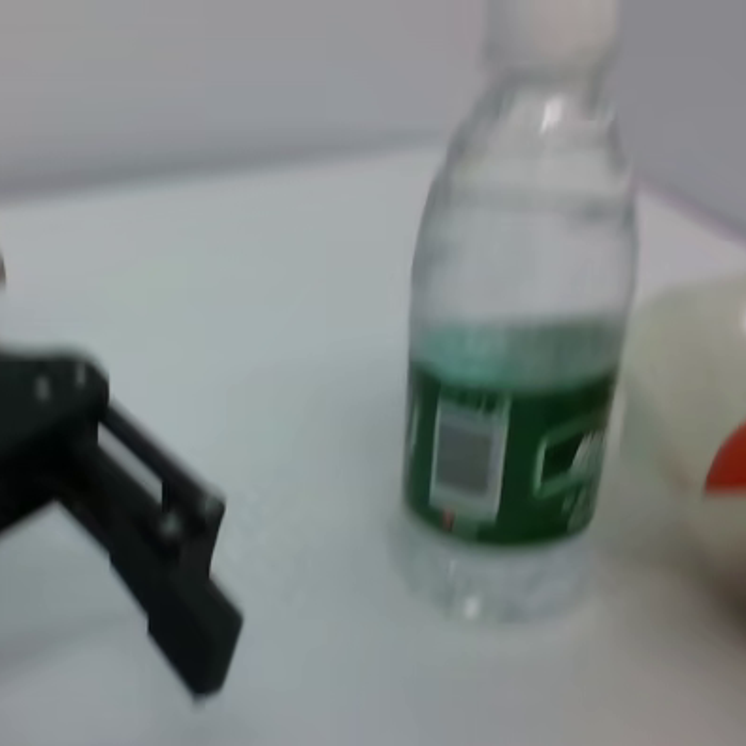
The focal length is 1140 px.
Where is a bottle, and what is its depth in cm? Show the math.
Pixel: (526, 255)
Edges: (413, 303), (626, 314)
Apparent size = sqrt((626 - 413)^2 + (314 - 303)^2) = 213 px
Actual size ≈ 5.7 cm
Depth = focal length * actual size / apparent size = 1140 * 5.7 / 213 = 30.5 cm
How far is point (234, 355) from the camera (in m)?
0.515
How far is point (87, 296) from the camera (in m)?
0.572
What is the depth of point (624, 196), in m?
0.301
